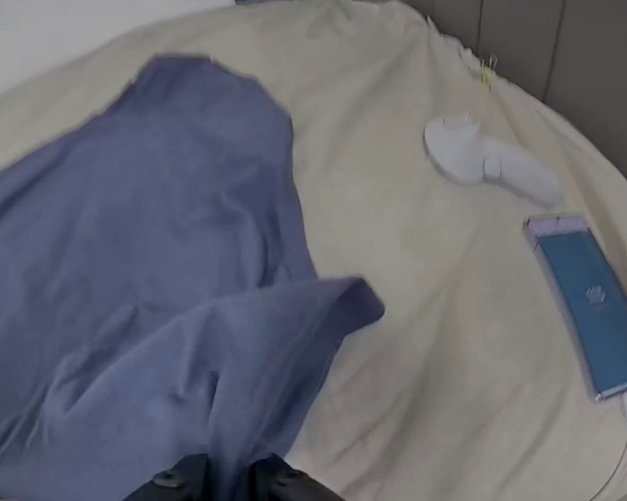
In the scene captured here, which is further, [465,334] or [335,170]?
[335,170]

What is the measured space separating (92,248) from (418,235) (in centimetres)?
26.5

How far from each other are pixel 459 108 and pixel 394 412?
32.6 cm

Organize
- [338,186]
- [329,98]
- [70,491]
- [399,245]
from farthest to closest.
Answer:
[329,98] > [338,186] > [399,245] > [70,491]

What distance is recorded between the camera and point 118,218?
10.96 inches

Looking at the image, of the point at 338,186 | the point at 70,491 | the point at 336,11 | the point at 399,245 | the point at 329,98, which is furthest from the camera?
the point at 336,11

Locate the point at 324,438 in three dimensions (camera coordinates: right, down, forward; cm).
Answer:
(0.9, 10.1, 17.3)

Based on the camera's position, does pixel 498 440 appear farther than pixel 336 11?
No

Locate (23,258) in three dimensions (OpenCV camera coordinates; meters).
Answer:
(-0.274, -0.003, 0.255)

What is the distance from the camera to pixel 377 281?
0.764 feet

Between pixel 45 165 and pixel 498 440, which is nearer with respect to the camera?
pixel 498 440

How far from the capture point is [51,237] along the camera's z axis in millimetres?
271

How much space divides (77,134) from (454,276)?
45.9cm

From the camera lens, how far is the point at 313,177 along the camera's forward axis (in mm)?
295

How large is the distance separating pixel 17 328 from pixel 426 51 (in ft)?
1.923

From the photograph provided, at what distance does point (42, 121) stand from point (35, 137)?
68 millimetres

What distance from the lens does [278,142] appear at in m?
0.310

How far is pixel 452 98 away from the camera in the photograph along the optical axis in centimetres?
37.0

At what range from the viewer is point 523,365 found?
0.637 feet

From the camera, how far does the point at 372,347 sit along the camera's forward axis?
204 mm

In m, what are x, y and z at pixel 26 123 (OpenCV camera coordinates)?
(-0.504, -0.265, 0.471)

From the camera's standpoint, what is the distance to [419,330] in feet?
0.691

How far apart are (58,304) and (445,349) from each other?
11.28 inches
